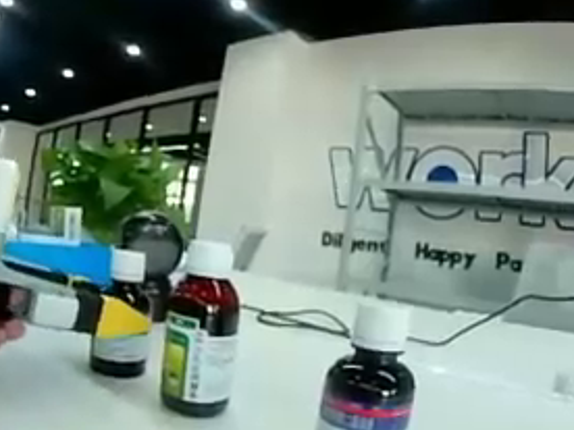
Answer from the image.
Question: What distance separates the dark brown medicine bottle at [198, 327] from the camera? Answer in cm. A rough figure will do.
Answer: 27 cm

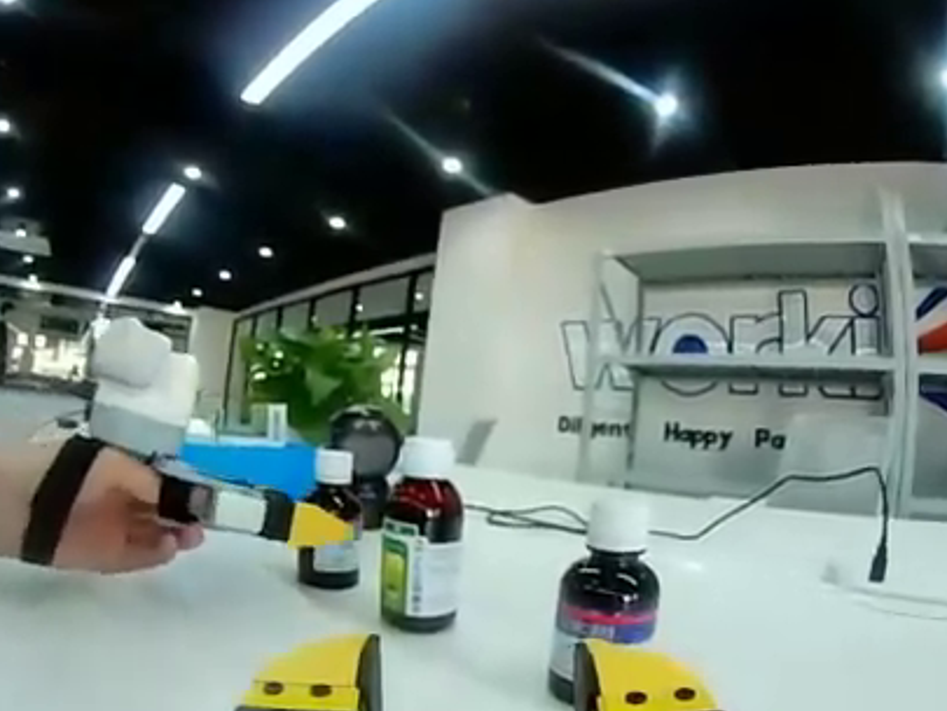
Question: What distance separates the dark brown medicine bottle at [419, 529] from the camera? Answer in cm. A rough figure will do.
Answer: 27 cm

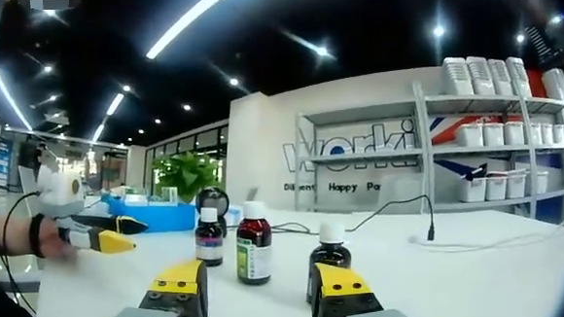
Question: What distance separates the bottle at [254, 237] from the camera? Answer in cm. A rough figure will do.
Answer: 25 cm

